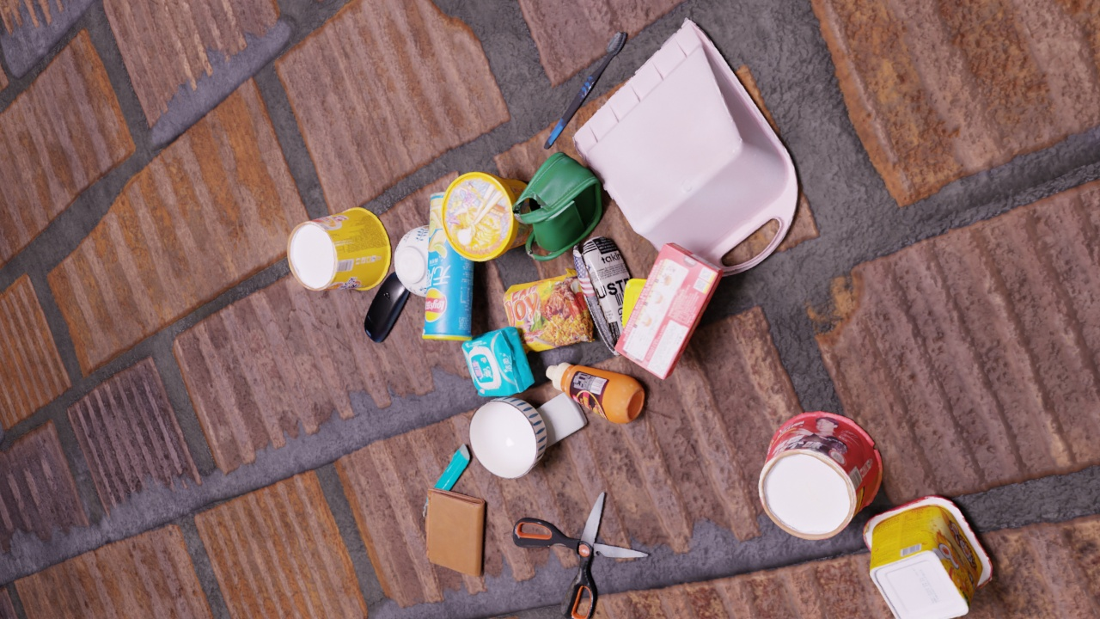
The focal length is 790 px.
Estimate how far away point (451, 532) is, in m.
1.272
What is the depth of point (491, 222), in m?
1.037
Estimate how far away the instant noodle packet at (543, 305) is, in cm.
112.7
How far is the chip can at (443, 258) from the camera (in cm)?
114.6
